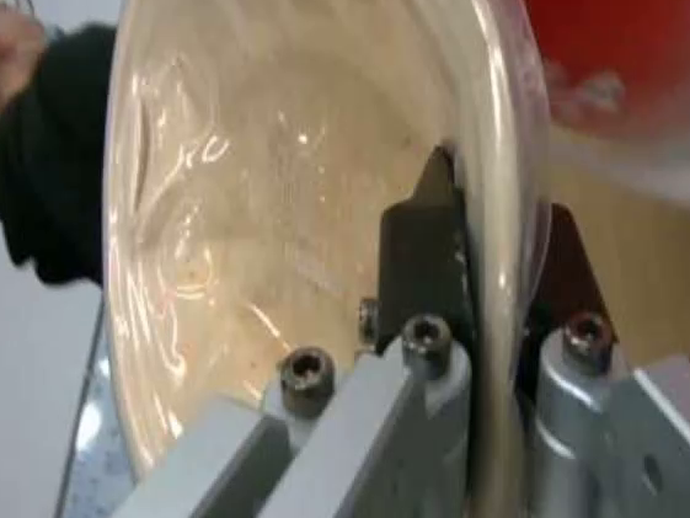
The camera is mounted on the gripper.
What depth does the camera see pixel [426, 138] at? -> Approx. 14.7 cm
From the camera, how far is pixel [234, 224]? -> Approx. 19.8 cm
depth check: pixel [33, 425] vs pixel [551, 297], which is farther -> Pixel [33, 425]
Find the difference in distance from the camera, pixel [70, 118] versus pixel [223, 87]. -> Approx. 65.4 cm
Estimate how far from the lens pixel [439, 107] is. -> Approx. 13.2 cm
